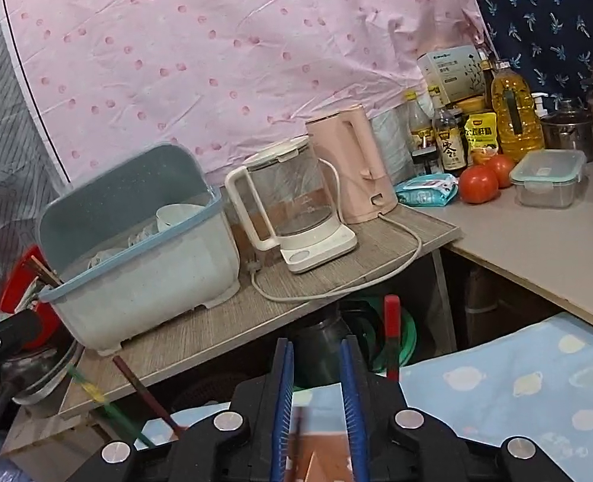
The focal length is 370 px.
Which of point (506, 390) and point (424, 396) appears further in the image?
point (424, 396)

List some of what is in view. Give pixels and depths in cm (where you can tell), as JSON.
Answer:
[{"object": "green chopstick", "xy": [106, 404]}, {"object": "red chopstick", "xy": [391, 336], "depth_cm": 17.5}]

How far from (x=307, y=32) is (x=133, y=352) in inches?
32.43

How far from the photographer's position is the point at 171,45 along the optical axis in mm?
739

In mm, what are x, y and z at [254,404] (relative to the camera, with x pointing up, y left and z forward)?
(-41, 11, 86)

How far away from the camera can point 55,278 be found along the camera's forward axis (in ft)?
2.154

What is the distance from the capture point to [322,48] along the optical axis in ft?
2.751

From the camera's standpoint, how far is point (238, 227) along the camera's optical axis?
2.397ft

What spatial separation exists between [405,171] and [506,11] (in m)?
0.613

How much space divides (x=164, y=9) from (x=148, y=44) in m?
0.095

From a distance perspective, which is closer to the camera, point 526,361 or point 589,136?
point 526,361

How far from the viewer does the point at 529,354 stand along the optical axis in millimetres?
370

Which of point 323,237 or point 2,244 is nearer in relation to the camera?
point 323,237

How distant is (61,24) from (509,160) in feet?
3.650

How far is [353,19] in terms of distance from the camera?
0.846 m

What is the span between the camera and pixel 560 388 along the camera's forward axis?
0.303 meters

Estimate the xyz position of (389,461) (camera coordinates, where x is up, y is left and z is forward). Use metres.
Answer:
(-0.046, -0.019, 0.065)

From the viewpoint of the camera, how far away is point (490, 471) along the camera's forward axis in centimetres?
5.9
